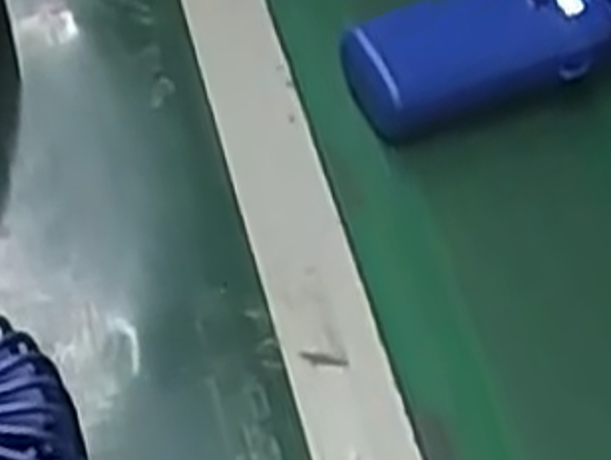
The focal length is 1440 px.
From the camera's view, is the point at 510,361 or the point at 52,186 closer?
the point at 52,186

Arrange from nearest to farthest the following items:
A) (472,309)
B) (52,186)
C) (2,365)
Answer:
(2,365), (52,186), (472,309)

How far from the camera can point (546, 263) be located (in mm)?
541

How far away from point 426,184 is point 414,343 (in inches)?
2.85

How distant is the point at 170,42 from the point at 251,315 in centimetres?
10.0

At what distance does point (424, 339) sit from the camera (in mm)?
548

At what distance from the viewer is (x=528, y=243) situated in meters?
0.533

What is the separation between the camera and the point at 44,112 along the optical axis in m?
0.496

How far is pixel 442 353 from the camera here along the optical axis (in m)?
0.553

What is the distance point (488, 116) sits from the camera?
50.4cm

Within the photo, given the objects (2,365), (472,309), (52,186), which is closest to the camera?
(2,365)

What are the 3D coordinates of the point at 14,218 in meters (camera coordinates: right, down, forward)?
(-0.100, -0.004, 0.494)

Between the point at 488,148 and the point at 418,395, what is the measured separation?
10.9cm

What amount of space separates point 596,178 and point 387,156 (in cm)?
8.5

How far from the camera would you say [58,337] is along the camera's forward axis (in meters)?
0.424

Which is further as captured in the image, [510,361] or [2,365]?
[510,361]

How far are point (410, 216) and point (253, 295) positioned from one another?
8.7 cm

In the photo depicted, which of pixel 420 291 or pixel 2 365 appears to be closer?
pixel 2 365

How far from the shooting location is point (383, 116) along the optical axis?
482mm

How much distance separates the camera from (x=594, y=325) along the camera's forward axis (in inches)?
22.01

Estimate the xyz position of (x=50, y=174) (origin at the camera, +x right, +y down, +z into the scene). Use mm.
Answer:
(-87, -19, 490)

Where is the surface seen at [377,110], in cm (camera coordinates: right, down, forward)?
(2.4, -4.0, 48.1)

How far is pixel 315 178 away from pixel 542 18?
9.7 cm
